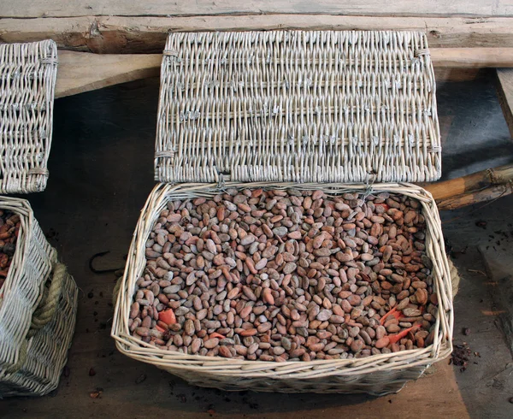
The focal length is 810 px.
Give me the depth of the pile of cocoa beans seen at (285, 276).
Somewhere near 1.13 m.
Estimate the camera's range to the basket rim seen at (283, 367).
Estimated at 1.02 m.
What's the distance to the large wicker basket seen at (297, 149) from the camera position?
The camera is 1.17 m from the large wicker basket seen at (297, 149).
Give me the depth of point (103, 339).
That's 1.32 m.
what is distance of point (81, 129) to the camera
The camera is 1.43 m from point (81, 129).
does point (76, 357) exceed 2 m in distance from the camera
no
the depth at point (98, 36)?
Point (98, 36) sits about 1.26 m away.
